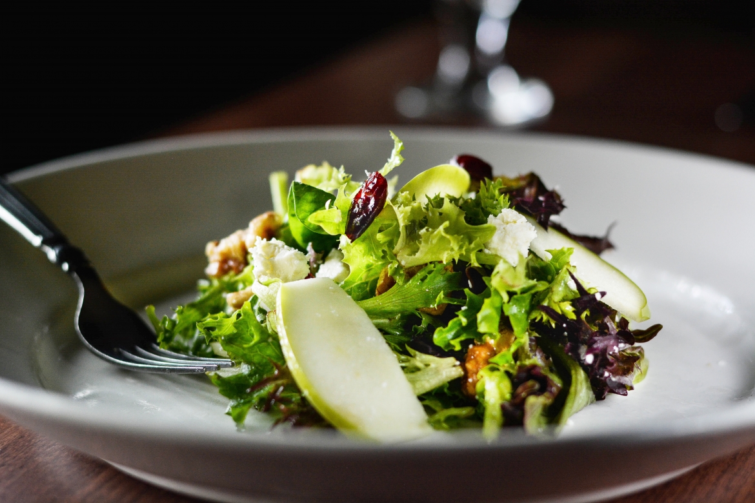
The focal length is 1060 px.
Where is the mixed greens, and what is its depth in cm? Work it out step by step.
Location: (422, 295)
Edge pixels: (147, 310), (657, 325)
Size in pixels = sqrt((657 - 147)^2 + (325 - 310)^2) = 510 px
True size ≈ 14.8 cm
Depth = focal length * true size / size in pixels = 1060 * 14.8 / 510 = 30.8 cm
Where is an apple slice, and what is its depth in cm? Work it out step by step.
Location: (346, 364)
Edge pixels: (284, 284), (404, 439)
Size in pixels = sqrt((404 - 284)^2 + (439 - 284)^2) = 196 px
True size ≈ 5.1 cm
Depth = focal length * true size / size in pixels = 1060 * 5.1 / 196 = 27.6 cm
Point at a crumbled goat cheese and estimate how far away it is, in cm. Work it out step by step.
Location: (275, 268)
Edge pixels: (262, 306), (285, 244)
Size in pixels = sqrt((285 - 262)^2 + (306 - 244)^2) = 66 px
True size ≈ 1.9 cm
Depth = focal length * true size / size in pixels = 1060 * 1.9 / 66 = 30.5 cm
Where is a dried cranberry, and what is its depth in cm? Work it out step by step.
Location: (366, 205)
Edge pixels: (350, 238), (382, 175)
Size in pixels = sqrt((382 - 350)^2 + (238 - 175)^2) = 71 px
True size ≈ 2.0 cm
Depth = focal length * true size / size in pixels = 1060 * 2.0 / 71 = 29.9 cm
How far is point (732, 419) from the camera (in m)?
0.232
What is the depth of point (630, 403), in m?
0.301
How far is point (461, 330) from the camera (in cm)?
30.1
